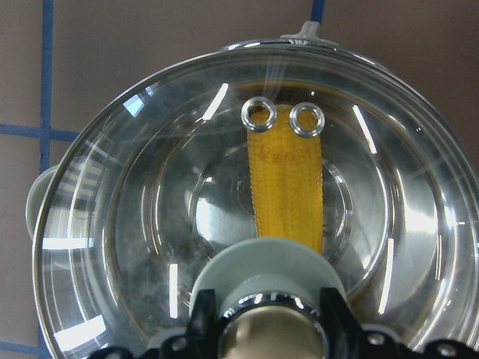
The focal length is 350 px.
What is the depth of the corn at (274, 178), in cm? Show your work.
True span ~ 4.8 cm
Opposite edges: (250, 179), (321, 178)
Apparent span = sqrt((321 - 250)**2 + (179 - 178)**2) = 71 px
Depth = focal length * true span / apparent span = 350 * 4.8 / 71 = 23.7 cm
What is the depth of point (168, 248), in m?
0.285
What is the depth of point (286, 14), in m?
0.299
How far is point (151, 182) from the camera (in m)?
0.258
